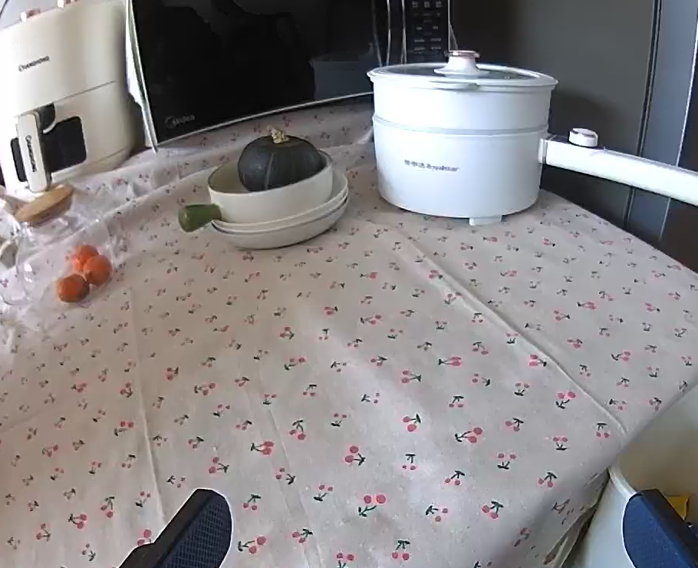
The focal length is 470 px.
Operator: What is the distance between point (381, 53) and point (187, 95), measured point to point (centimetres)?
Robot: 28.3 cm
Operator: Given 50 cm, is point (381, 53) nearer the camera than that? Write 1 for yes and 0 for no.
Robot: 0
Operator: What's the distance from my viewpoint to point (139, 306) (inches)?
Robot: 19.1 in
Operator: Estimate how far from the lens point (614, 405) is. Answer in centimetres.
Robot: 28.4 cm
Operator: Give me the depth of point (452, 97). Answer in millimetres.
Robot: 468 mm
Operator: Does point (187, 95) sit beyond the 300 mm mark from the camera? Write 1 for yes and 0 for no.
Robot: 1
